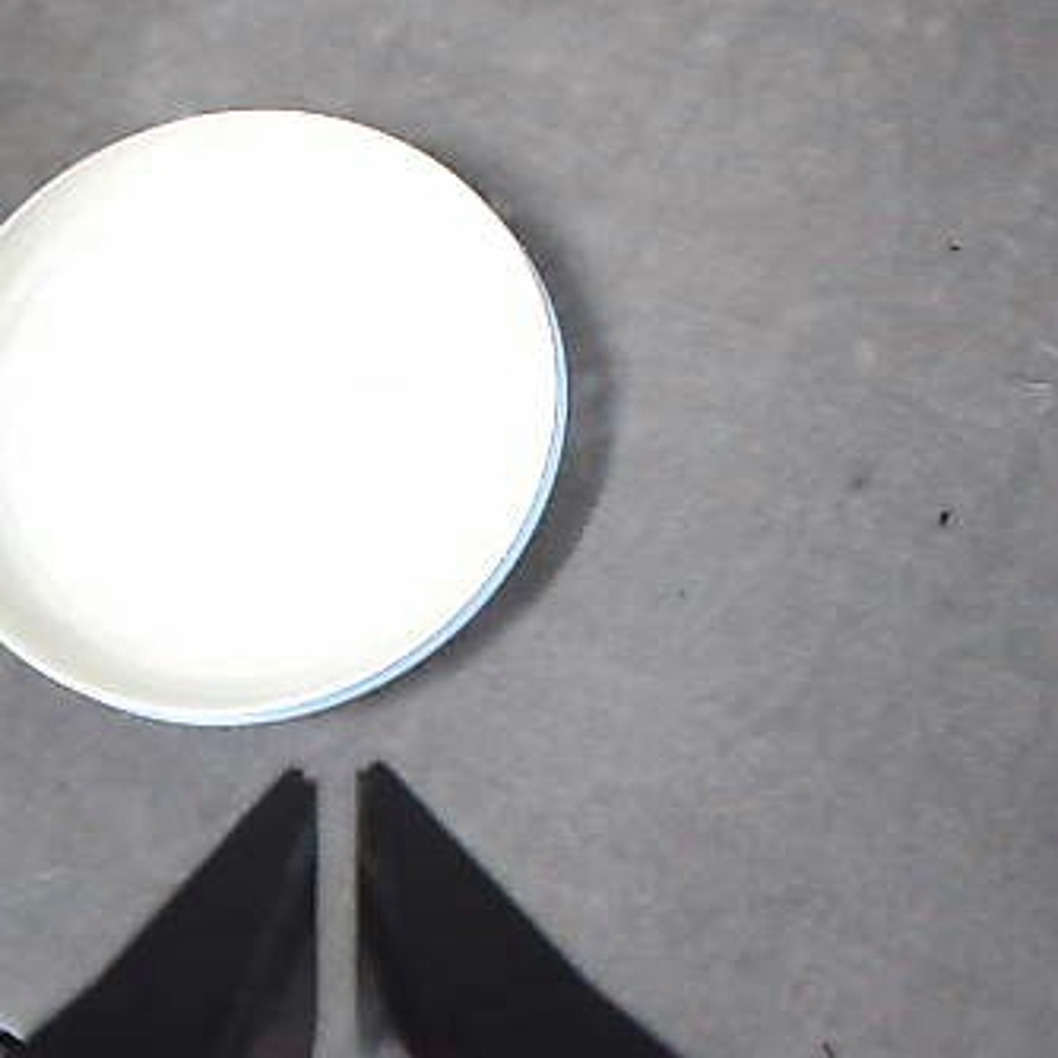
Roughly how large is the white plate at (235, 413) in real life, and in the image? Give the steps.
Real size ≈ 20.3 cm
Opposite edges: (10, 648), (471, 187)
Apparent size = √((471 - 10)² + (648 - 187)²) = 652 px
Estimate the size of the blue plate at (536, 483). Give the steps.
Real size ≈ 20.3 cm
Opposite edges: (9, 647), (468, 188)
Apparent size = √((468 - 9)² + (647 - 188)²) = 649 px
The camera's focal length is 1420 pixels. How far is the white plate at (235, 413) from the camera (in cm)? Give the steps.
Depth = focal length · real size / apparent size = 1420 · 20.3 / 652 = 44.2 cm
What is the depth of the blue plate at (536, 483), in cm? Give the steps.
Depth = focal length · real size / apparent size = 1420 · 20.3 / 649 = 44.4 cm
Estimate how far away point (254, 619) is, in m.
0.436
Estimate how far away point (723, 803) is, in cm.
39.3
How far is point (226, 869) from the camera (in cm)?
10.1
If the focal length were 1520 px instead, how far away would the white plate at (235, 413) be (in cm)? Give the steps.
Depth = focal length · real size / apparent size = 1520 · 20.3 / 652 = 47.3 cm
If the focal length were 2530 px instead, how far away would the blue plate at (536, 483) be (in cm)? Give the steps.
Depth = focal length · real size / apparent size = 2530 · 20.3 / 649 = 79.1 cm
